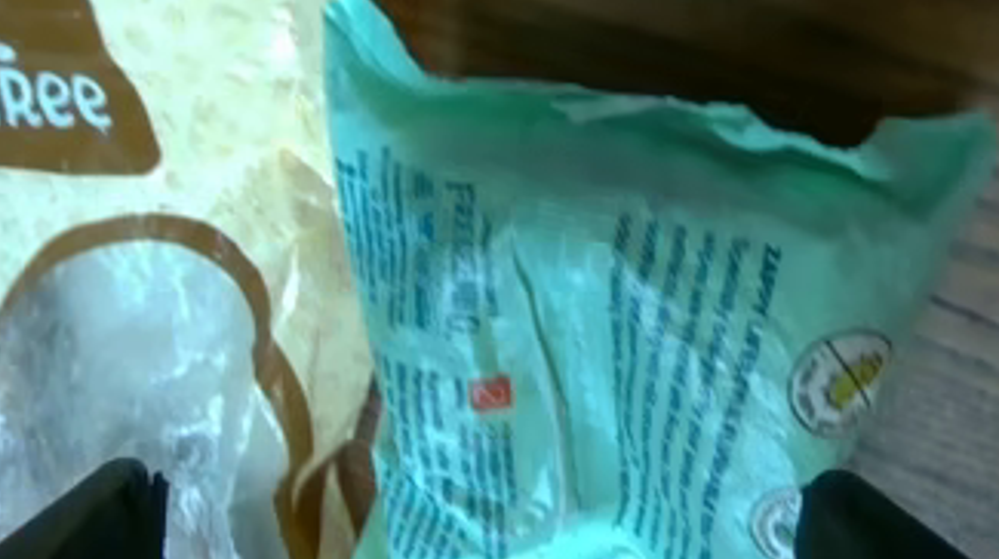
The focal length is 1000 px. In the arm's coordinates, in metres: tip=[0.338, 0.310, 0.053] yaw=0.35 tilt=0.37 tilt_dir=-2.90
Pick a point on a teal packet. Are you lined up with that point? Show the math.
Teal packet: pixel (643, 265)
Going straight down, the gripper lands at: (585, 373)
Gap right in the image ≈ 0.006 m
Gap up in the image ≈ 0.017 m
Image right, in the arm's axes = (cos(yaw), sin(yaw)) = (cos(0.35), sin(0.35)) = (0.939, 0.343)
Image up, in the arm's axes = (-sin(yaw), cos(yaw)) = (-0.343, 0.939)
Move = gap right × image right + gap up × image up = 0.006 × (0.939, 0.343) + 0.017 × (-0.343, 0.939) = (0.000, 0.018) m
Goal = tip + move = (0.338, 0.310) + (0.000, 0.018) = (0.338, 0.328) m
Distance to move = √(0.000² + 0.018²) = 0.018 m
Lined up (within 0.02 m)? 0.018 < 0.02, so yes
